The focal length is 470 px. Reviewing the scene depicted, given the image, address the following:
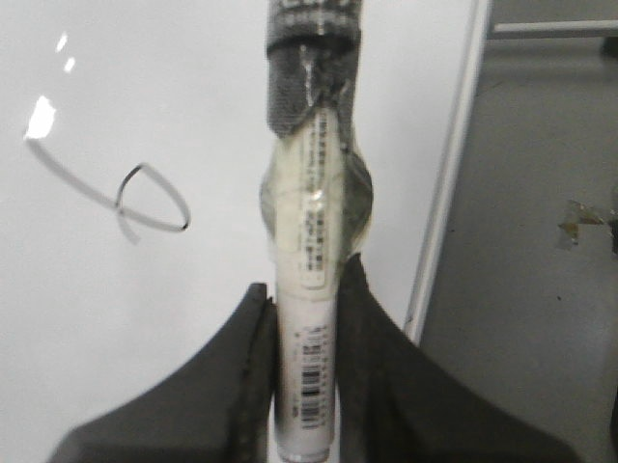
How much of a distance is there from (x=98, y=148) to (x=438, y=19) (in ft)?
0.902

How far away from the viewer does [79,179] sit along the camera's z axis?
26.2 cm

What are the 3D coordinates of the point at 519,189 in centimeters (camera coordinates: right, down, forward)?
(46.8, -4.6, 106.5)

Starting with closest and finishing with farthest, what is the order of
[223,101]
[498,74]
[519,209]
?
[223,101] → [519,209] → [498,74]

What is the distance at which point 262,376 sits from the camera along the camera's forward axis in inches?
3.66

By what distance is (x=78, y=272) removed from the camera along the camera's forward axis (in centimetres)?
26.1

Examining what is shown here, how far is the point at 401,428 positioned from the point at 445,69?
1.196 feet

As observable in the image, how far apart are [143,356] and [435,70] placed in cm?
29.6

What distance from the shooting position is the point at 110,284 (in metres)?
0.269

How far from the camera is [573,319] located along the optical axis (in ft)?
3.096

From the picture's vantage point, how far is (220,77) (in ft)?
0.974

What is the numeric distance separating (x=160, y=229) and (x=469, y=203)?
94.8cm

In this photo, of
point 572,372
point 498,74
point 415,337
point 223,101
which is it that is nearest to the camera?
point 223,101

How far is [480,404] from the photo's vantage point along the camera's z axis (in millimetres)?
71

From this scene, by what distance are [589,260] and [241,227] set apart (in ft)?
2.942

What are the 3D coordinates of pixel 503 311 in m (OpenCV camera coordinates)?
(0.410, 0.214, 1.009)

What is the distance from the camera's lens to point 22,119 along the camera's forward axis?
0.818 ft

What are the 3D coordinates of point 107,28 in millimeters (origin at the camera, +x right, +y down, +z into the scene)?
(-113, -102, 268)

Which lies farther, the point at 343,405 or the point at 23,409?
the point at 23,409

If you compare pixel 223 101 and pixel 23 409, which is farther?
pixel 223 101

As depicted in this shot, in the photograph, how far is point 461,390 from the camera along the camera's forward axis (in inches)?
3.00

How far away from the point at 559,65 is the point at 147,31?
3.557ft

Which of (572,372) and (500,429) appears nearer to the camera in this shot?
(500,429)
